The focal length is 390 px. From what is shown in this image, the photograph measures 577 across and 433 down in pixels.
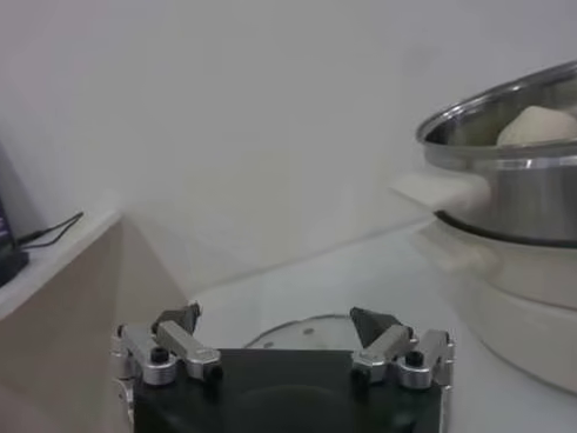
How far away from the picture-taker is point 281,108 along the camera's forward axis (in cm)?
64.6

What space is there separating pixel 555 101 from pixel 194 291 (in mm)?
630

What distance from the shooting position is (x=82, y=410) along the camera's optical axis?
83.5 cm

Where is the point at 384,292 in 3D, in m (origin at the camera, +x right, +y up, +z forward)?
(0.133, -0.105, 0.546)

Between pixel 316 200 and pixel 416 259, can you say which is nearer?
pixel 416 259

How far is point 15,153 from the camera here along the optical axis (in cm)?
66.9

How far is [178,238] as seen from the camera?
0.716m

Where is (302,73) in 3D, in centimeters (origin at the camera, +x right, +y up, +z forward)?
(2.2, 23.1, 62.8)

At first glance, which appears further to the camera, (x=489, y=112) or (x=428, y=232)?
(x=489, y=112)

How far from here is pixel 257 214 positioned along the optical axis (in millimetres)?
702

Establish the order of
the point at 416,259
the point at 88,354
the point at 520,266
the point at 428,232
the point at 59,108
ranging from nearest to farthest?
the point at 520,266, the point at 428,232, the point at 416,259, the point at 59,108, the point at 88,354

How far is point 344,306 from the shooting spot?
1.791ft

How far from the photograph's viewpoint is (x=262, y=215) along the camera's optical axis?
70.3 cm

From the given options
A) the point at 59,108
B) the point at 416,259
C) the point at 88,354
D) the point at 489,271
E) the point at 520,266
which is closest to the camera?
the point at 520,266

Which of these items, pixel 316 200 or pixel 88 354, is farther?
pixel 88 354

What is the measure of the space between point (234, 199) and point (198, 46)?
0.855 ft

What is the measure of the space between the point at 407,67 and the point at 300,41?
0.174 meters

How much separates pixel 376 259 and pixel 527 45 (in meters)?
0.396

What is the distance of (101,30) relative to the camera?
60.7 cm

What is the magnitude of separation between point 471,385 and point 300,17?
543 millimetres

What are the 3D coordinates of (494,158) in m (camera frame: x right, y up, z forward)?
(0.143, 0.040, 0.279)

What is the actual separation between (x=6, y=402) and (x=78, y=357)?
0.232 metres

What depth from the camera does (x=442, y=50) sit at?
0.614m
